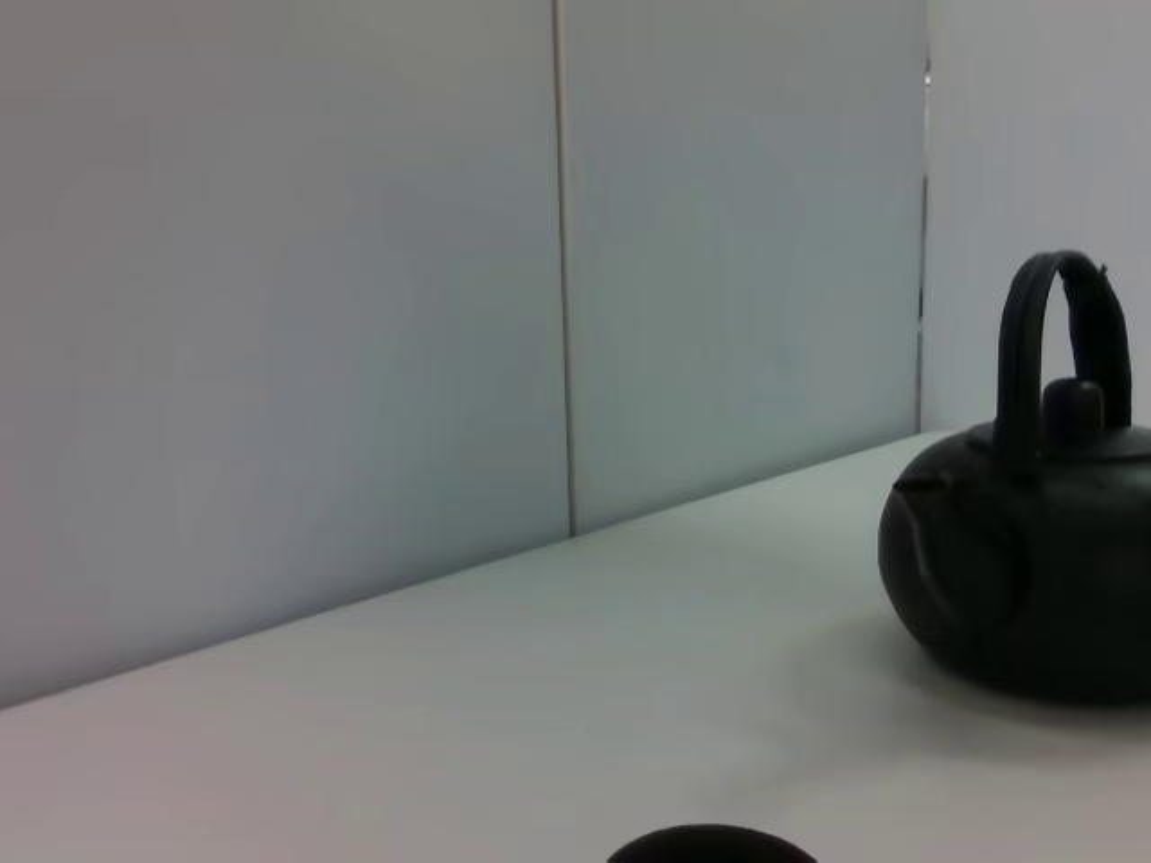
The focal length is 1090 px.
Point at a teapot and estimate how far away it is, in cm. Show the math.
Pixel: (1022, 576)
Endpoints: (1014, 275), (1014, 694)
Size in the image = 694 - 275 = 419 px
True size ≈ 14.6 cm
Depth = focal length * true size / size in the image = 1090 * 14.6 / 419 = 38.0 cm
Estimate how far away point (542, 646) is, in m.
0.457
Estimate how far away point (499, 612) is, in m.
0.500
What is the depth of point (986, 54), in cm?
82.3
